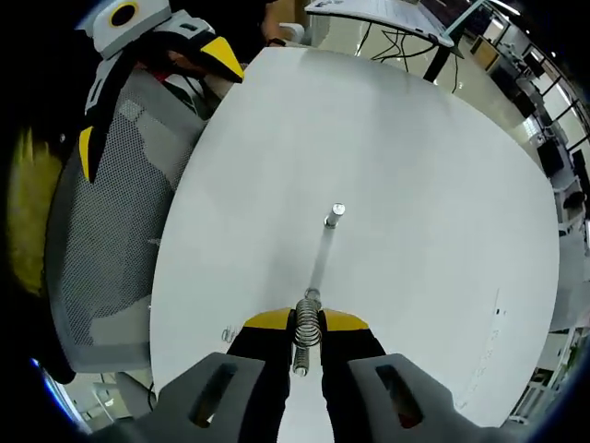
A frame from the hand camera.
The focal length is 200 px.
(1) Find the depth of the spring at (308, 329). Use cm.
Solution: 9.7
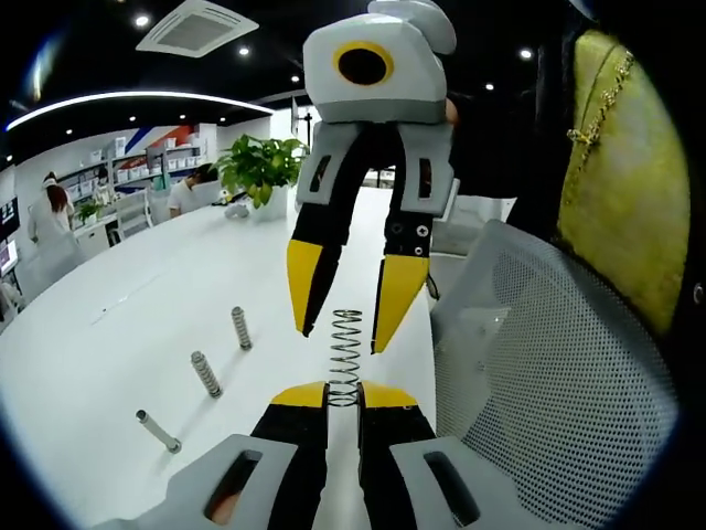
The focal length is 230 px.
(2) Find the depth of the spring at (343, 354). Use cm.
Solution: 26.2
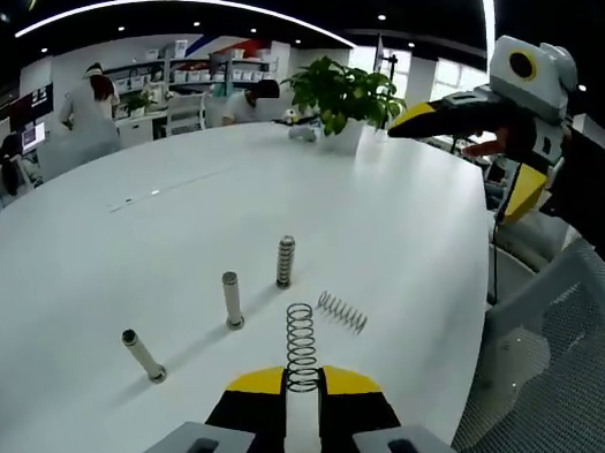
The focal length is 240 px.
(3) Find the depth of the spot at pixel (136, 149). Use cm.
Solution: 76.8
